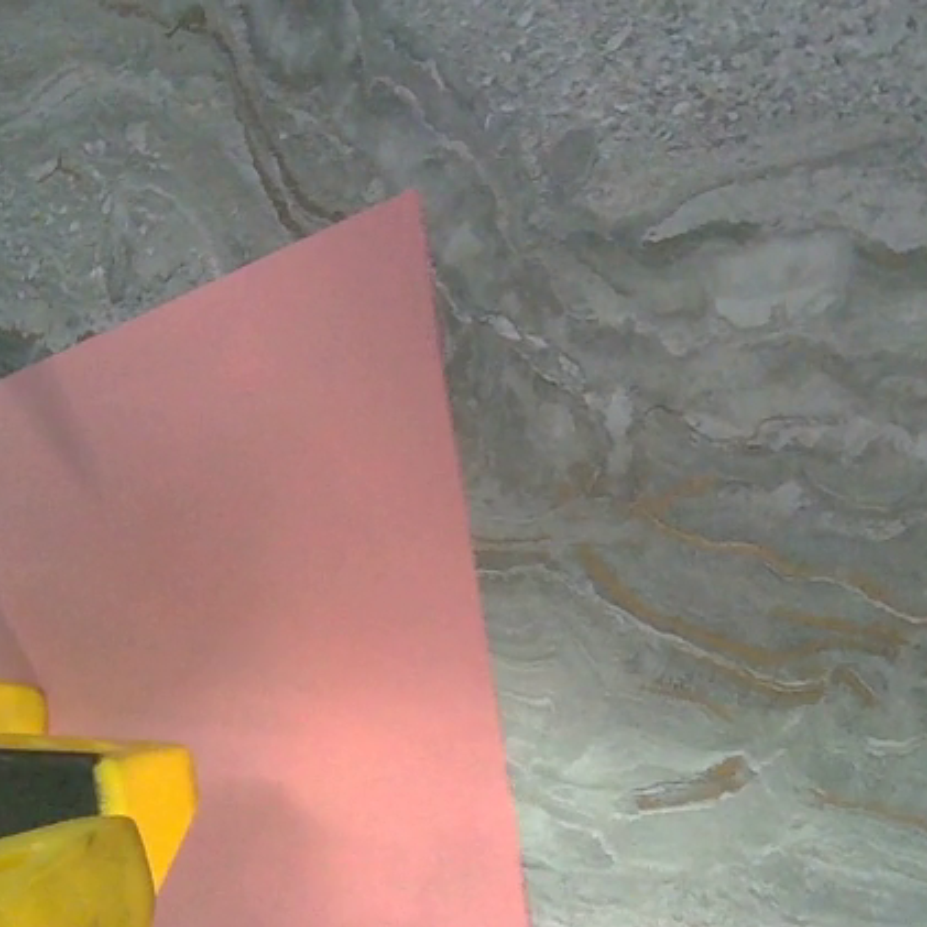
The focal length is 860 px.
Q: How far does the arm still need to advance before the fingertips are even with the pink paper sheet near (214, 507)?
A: approximately 132 millimetres
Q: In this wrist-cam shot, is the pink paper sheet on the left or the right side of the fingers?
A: left
